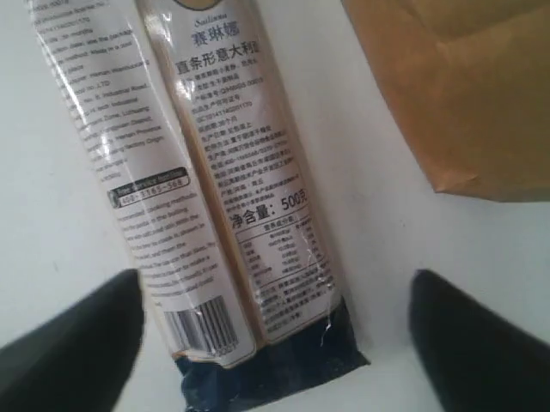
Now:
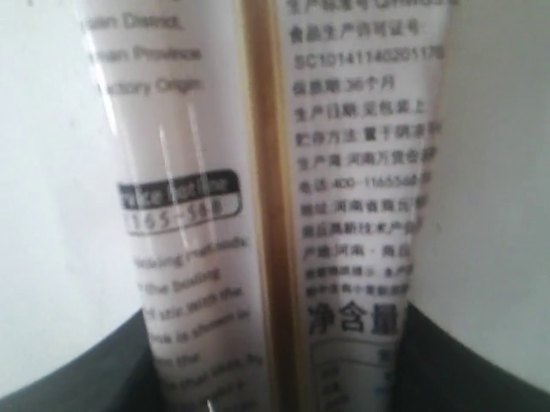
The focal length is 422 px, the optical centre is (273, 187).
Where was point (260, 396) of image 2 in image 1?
on the gripper
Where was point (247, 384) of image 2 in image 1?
on the gripper
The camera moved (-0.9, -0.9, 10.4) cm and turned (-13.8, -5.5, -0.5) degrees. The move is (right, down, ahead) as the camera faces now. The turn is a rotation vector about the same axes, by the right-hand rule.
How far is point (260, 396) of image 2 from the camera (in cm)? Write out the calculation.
In image 1: it moves with the camera, so can't triangulate
Estimated depth: about 6.2 cm
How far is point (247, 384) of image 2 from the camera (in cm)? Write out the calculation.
In image 1: it moves with the camera, so can't triangulate
Estimated depth: about 6.6 cm
